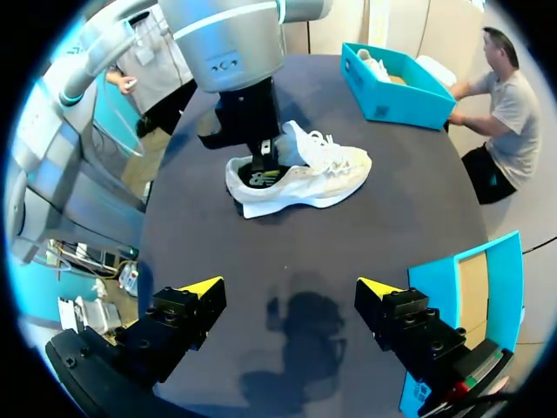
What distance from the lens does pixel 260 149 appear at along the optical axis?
224 mm

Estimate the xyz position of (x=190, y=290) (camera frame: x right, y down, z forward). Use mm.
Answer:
(-57, 43, 87)

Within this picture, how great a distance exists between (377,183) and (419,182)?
126 mm

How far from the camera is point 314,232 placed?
0.348 metres

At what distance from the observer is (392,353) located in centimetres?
24.3

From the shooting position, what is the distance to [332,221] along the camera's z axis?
0.353 meters

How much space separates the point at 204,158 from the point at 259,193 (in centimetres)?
26.6

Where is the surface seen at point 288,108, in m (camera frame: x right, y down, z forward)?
(-0.007, -0.318, 0.487)

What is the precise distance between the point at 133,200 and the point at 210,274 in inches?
24.92

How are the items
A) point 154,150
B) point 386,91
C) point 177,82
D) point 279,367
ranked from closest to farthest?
1. point 279,367
2. point 386,91
3. point 177,82
4. point 154,150

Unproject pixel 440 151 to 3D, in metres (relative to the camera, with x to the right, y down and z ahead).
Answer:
(0.461, -0.194, 0.398)

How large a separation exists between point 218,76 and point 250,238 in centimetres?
29.2

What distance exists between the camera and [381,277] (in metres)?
0.305

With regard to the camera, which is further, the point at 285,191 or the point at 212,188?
the point at 212,188

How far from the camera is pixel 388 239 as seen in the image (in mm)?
328

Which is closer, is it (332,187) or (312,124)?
(332,187)

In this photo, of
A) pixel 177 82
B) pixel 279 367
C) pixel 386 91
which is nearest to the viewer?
pixel 279 367

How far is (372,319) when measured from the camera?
0.089m

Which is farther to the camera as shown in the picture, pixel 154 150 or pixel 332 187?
pixel 154 150

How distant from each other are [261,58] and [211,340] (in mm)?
446

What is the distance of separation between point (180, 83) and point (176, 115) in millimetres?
225

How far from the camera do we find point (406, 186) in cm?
36.5

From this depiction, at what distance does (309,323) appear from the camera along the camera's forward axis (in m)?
0.288
